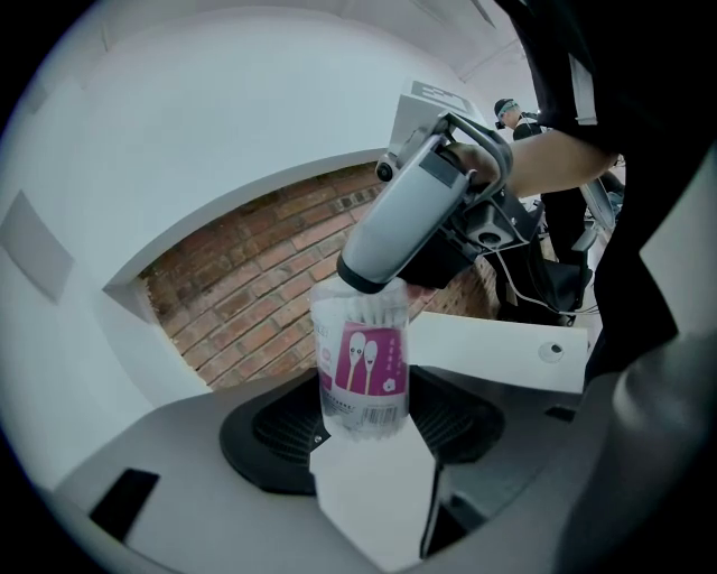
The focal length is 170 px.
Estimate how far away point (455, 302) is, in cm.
88.4
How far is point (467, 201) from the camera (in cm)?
10.8
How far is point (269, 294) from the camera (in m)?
0.470
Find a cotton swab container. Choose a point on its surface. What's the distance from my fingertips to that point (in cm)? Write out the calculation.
Where the fingertips would meet: pixel (371, 363), depth ≈ 11.0 cm
Cotton swab container: pixel (360, 330), depth ≈ 7.0 cm
Forward = object depth − fingertip depth = 7.0 − 11.0 = -4.0 cm
Right of the fingertips ≈ -0.8 cm
Down from the fingertips ≈ -3.5 cm
Distance = √(forward² + right² + down²) = √((-4.0)² + (-0.8)² + (-3.5)²) = 5.4 cm
